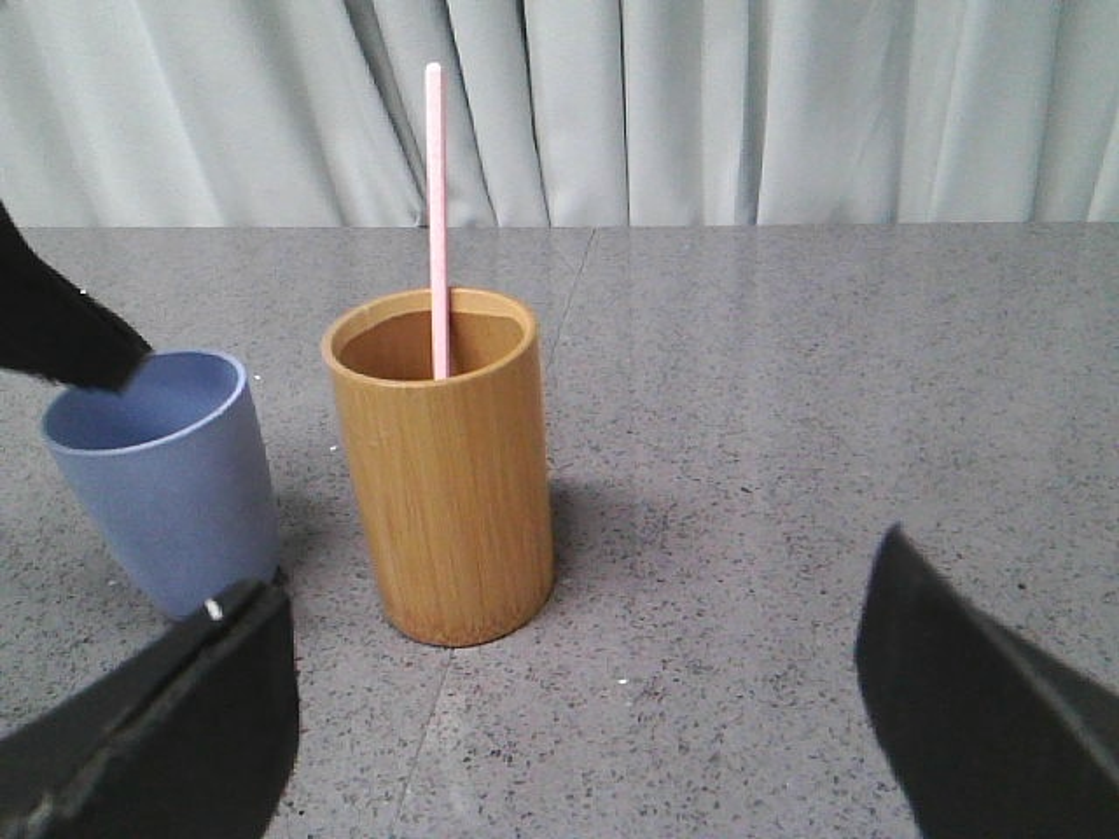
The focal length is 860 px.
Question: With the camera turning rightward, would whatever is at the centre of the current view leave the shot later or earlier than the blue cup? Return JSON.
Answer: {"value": "later"}

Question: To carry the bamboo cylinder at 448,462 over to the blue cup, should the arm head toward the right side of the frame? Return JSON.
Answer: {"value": "no"}

